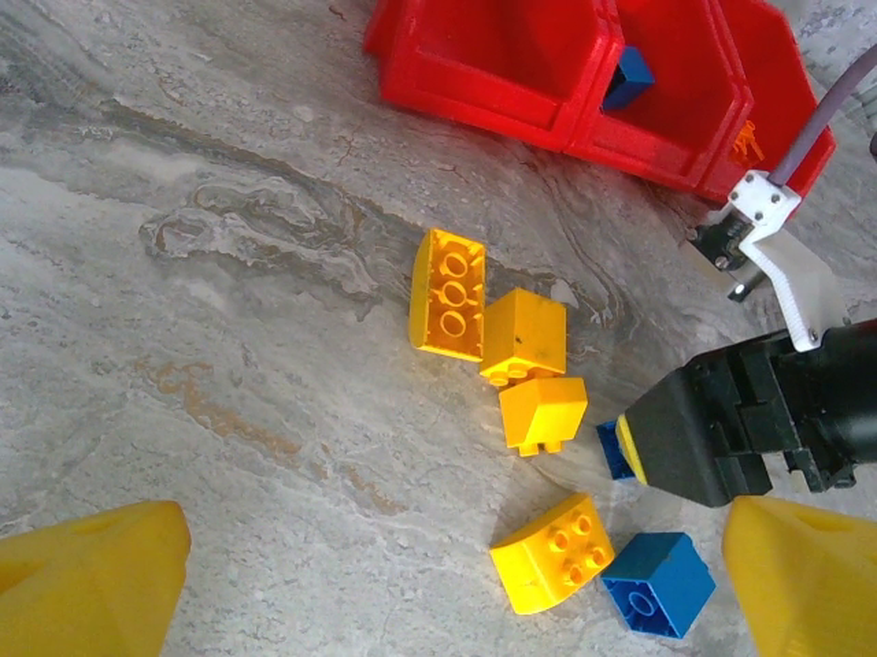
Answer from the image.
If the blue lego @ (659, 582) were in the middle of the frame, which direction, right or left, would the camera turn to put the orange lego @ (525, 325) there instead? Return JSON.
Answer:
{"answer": "left"}
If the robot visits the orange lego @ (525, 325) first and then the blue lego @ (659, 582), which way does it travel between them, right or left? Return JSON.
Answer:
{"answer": "right"}
